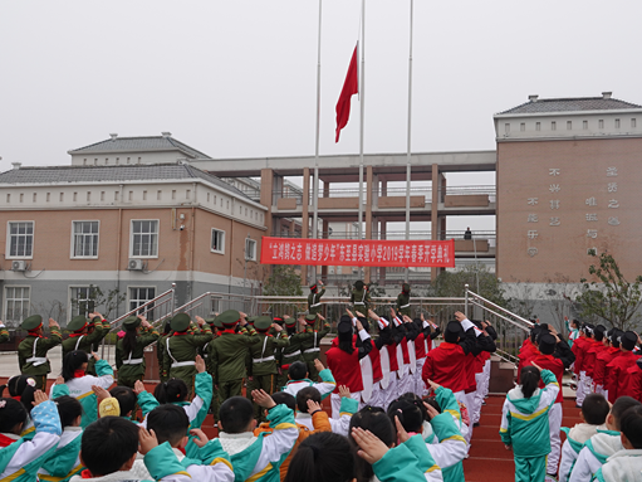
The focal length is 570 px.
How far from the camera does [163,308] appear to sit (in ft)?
68.4

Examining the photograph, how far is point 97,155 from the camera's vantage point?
37.3 m

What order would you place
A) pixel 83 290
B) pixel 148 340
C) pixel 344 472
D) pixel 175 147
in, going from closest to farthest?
pixel 344 472
pixel 148 340
pixel 83 290
pixel 175 147

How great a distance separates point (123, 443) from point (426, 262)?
1636 centimetres

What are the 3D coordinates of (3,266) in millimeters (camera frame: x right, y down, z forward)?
(-14816, 1244, 28598)

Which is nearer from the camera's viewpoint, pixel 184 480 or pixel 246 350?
pixel 184 480

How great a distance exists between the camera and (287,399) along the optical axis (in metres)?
4.50

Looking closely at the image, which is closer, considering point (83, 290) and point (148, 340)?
point (148, 340)

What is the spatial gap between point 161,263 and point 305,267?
25.7 feet

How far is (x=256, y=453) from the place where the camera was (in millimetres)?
3418

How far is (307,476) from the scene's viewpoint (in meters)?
1.92

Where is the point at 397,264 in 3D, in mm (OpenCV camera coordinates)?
(2459, 764, 17834)

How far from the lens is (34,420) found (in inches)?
141

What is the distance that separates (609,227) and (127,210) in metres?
23.7

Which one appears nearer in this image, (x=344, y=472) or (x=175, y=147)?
(x=344, y=472)

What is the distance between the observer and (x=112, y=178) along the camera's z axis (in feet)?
93.7

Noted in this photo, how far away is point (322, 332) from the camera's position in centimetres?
979

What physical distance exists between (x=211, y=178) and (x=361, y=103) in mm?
10819

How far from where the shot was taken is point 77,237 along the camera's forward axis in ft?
92.5

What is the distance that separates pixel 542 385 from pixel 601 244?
81.7 ft

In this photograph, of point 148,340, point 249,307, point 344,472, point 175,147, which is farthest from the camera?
point 175,147

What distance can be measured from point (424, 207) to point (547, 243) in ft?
23.3

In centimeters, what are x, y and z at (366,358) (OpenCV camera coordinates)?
(69, 175, 839)
